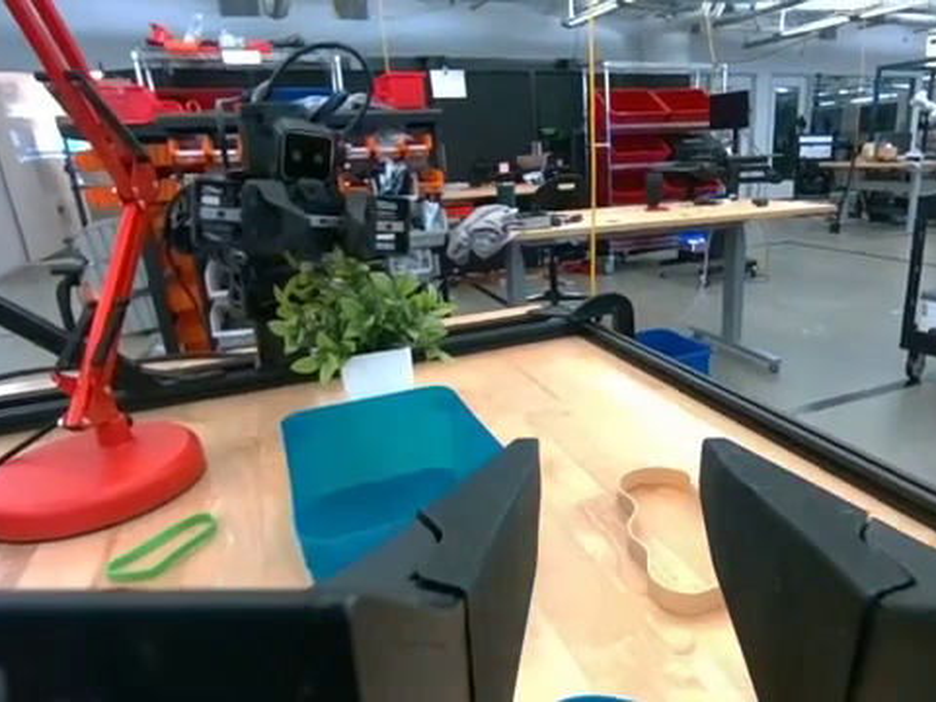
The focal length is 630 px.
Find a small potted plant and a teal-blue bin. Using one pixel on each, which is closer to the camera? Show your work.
Small potted plant: pixel (361, 314), depth ≈ 56.1 cm
Teal-blue bin: pixel (383, 451), depth ≈ 49.2 cm
Comparison: 49.2 < 56.1
Answer: teal-blue bin
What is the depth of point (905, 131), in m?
5.369
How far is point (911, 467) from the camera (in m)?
2.129
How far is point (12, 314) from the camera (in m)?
0.595
